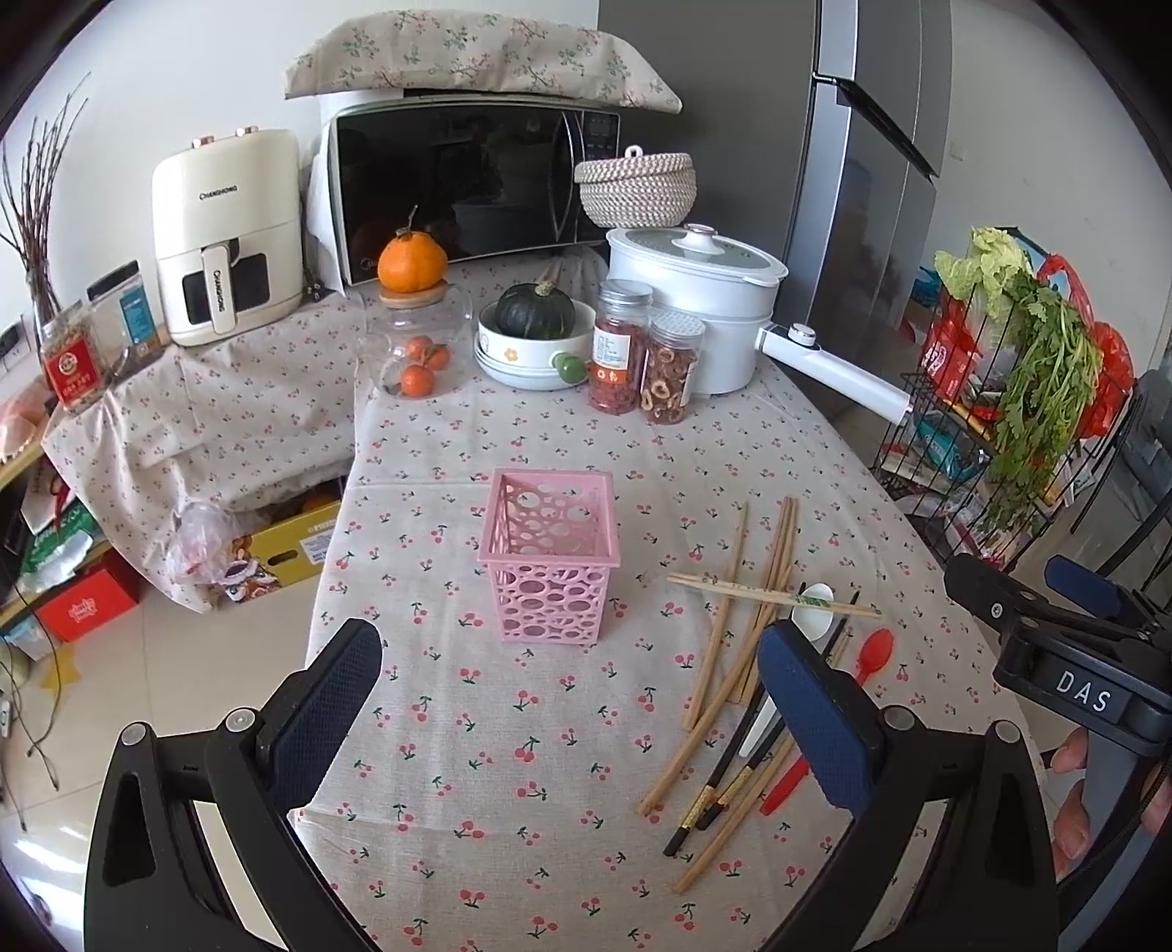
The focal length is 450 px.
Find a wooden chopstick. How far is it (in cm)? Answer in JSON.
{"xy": [702, 583], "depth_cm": 33.9}
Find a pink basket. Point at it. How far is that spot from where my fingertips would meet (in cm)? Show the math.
Where the fingertips would meet: at (571, 611), depth ~ 13.1 cm
Pink basket: at (551, 533), depth ~ 32.7 cm
Ahead = object depth - fingertip depth = 32.7 - 13.1 = 19.6 cm
Right of the fingertips ~ -1.5 cm
Down from the fingertips ~ -0.6 cm
Straight-line distance = sqrt(ahead**2 + right**2 + down**2) = sqrt(19.6**2 + (-1.5)**2 + (-0.6)**2) = 19.7 cm
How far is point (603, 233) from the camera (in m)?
0.694
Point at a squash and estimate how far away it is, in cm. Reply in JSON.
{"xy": [412, 262], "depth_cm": 42.8}
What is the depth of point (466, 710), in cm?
26.8
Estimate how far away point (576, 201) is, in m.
0.619
